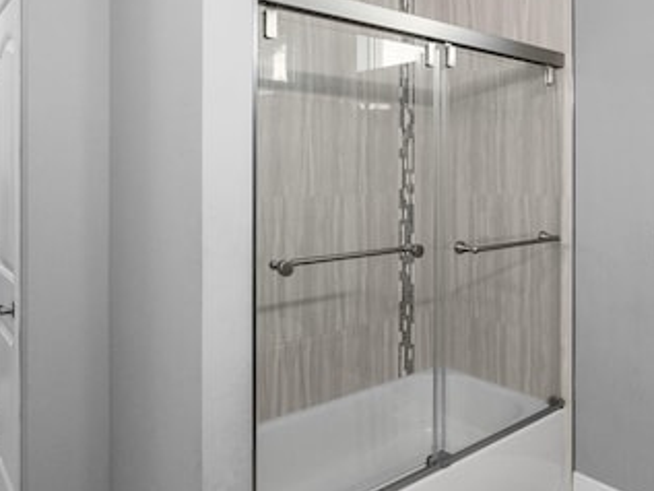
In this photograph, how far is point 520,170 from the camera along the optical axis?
235 cm

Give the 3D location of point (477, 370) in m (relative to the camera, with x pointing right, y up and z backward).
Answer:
(0.63, -0.49, -2.44)

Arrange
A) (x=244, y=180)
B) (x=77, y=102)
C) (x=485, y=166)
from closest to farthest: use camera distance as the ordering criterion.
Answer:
1. (x=244, y=180)
2. (x=77, y=102)
3. (x=485, y=166)

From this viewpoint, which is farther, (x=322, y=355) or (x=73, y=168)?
(x=322, y=355)

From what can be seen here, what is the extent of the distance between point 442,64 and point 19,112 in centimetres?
141

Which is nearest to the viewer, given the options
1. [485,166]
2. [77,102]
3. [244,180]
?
[244,180]

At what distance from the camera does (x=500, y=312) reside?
8.00ft

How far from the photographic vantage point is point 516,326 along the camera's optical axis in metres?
2.49

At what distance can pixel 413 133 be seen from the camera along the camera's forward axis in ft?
6.81

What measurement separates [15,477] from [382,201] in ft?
4.97

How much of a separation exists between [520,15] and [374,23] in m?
1.07

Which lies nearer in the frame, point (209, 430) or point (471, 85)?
point (209, 430)

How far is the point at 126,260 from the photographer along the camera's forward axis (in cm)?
189

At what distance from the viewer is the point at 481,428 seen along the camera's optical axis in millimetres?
2412

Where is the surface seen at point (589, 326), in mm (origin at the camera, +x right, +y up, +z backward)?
(1091, -323, -2380)

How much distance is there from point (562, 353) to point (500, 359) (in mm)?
274

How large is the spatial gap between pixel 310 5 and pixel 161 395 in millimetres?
1141

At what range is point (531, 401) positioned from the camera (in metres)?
2.49

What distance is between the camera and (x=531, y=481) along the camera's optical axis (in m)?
2.32

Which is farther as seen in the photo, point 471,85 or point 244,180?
point 471,85

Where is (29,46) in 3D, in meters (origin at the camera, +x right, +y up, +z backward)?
(-0.90, 0.62, -1.82)

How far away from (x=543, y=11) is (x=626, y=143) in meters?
0.71

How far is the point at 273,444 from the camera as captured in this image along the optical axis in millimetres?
2276
